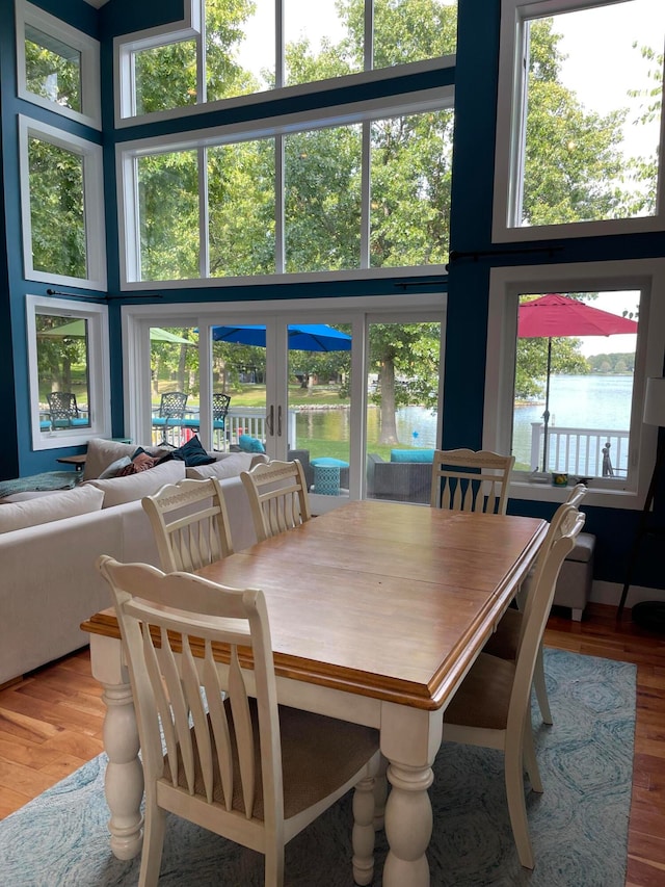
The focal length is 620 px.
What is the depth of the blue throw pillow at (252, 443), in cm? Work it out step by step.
Edges: (238, 443), (264, 445)
True span ≈ 27.3 cm
Span in the image = √((264 - 238)² + (445 - 443)²) = 26 px
Distance from the camera = focal length · true span / span in the image = 620 · 27.3 / 26 = 651.0 cm
